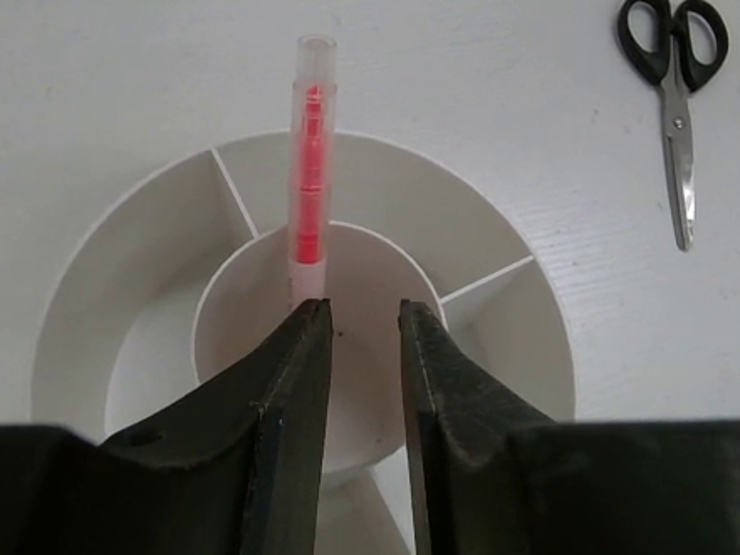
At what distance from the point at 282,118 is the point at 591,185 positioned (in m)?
0.154

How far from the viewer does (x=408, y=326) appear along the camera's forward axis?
0.123m

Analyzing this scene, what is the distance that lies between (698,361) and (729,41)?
19.8 cm

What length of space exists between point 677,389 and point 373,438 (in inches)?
7.46

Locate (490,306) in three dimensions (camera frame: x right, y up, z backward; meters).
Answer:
(0.041, -0.009, -0.222)

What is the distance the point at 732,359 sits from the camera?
0.295 m

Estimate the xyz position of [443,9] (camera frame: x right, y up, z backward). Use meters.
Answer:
(0.040, 0.145, -0.346)

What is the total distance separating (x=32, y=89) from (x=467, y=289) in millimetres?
232

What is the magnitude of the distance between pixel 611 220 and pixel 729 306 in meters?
0.068

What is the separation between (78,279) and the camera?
0.182m

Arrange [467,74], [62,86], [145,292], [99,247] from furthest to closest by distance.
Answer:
[467,74]
[62,86]
[145,292]
[99,247]

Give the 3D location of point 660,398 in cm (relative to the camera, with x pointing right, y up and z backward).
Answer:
(12.7, -5.3, -28.5)

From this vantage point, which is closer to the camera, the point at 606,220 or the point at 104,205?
the point at 104,205

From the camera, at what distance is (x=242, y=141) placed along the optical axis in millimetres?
197

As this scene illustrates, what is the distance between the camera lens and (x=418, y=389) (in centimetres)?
9.3

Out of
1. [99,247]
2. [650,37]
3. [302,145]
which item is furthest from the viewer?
[650,37]

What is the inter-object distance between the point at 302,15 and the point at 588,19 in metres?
0.159

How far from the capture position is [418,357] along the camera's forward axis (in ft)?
0.346

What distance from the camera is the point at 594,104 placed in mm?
336

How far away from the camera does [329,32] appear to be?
331 millimetres

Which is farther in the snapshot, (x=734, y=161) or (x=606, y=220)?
(x=734, y=161)

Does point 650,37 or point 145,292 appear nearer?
point 145,292

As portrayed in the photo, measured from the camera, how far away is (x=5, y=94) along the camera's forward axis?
297 mm
